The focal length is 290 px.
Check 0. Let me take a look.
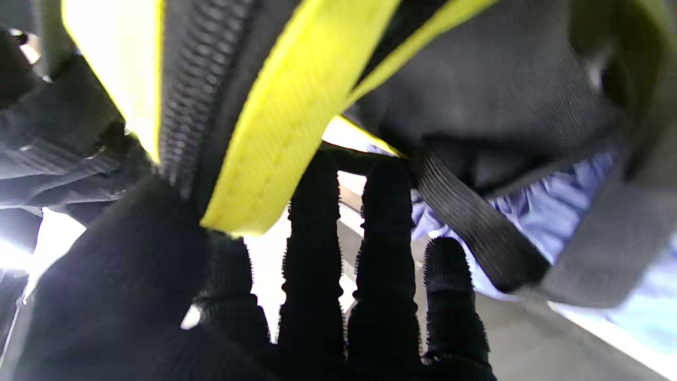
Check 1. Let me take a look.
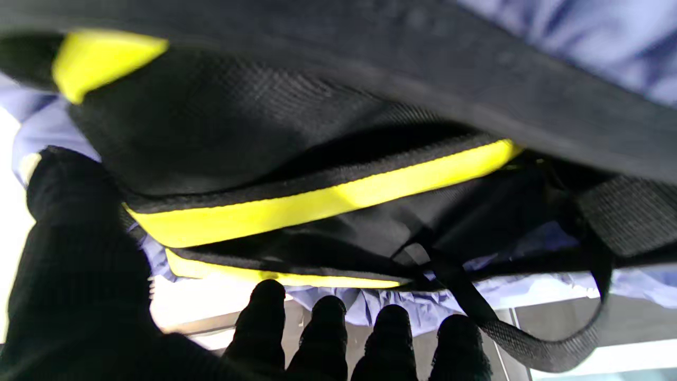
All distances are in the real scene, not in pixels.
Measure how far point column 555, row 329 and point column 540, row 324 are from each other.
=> 1.7cm
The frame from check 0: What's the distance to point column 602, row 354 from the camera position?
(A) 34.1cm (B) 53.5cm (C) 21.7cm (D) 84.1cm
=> A
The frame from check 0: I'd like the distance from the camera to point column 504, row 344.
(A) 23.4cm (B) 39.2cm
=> B
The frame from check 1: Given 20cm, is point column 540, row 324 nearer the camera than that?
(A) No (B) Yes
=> A
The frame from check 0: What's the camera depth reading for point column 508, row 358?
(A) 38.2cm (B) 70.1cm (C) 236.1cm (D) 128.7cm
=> A
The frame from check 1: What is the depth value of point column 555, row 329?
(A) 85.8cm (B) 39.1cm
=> B
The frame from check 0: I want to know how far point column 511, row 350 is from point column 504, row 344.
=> 1.0cm
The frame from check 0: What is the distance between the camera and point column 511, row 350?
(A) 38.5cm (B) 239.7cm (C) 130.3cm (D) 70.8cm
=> A
